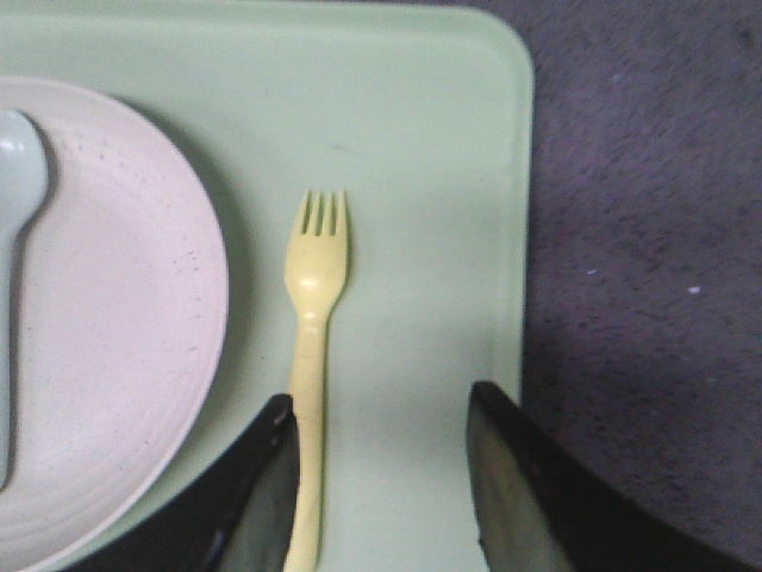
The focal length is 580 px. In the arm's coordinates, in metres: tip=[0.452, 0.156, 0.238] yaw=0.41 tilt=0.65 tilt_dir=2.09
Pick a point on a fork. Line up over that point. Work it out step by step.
Fork: pixel (318, 247)
Where the gripper would land: (418, 440)
Error right in the picture ≈ -0.039 m
Error up in the picture ≈ 0.079 m
Picture right, in the arm's axes = (cos(yaw), sin(yaw)) = (cos(0.41), sin(0.41)) = (0.917, 0.399)
Picture up, in the arm's axes = (-sin(yaw), cos(yaw)) = (-0.399, 0.917)
Move = error right · picture right + error up · picture up = -0.039 · (0.917, 0.399) + 0.079 · (-0.399, 0.917) = (-0.067, 0.057) m
New position = tip + move = (0.452, 0.156) + (-0.067, 0.057) = (0.385, 0.213) m
Length of the move = √((-0.067)² + 0.057²) = 0.088 m
Lined up before the move (within 0.02 m)? 0.088 ≥ 0.02, so no
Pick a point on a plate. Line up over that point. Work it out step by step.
Plate: pixel (123, 298)
Where the gripper would land: (418, 440)
Error right in the picture ≈ -0.121 m
Error up in the picture ≈ 0.060 m
Picture right, in the arm's axes = (cos(yaw), sin(yaw)) = (cos(0.41), sin(0.41)) = (0.917, 0.399)
Picture up, in the arm's axes = (-sin(yaw), cos(yaw)) = (-0.399, 0.917)
Move = error right · picture right + error up · picture up = -0.121 · (0.917, 0.399) + 0.060 · (-0.399, 0.917) = (-0.135, 0.007) m
New position = tip + move = (0.452, 0.156) + (-0.135, 0.007) = (0.317, 0.163) m
Length of the move = √((-0.135)² + 0.007²) = 0.135 m
Lined up before the move (within 0.02 m)? 0.135 ≥ 0.02, so no
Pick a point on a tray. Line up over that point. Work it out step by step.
Tray: pixel (398, 106)
Where the gripper would land: (418, 440)
Error right in the picture ≈ -0.002 m
Error up in the picture ≈ 0.146 m
Picture right, in the arm's axes = (cos(yaw), sin(yaw)) = (cos(0.41), sin(0.41)) = (0.917, 0.399)
Picture up, in the arm's axes = (-sin(yaw), cos(yaw)) = (-0.399, 0.917)
Move = error right · picture right + error up · picture up = -0.002 · (0.917, 0.399) + 0.146 · (-0.399, 0.917) = (-0.060, 0.133) m
New position = tip + move = (0.452, 0.156) + (-0.060, 0.133) = (0.392, 0.289) m
Length of the move = √((-0.060)² + 0.133²) = 0.146 m
Lined up before the move (within 0.02 m)? 0.146 ≥ 0.02, so no
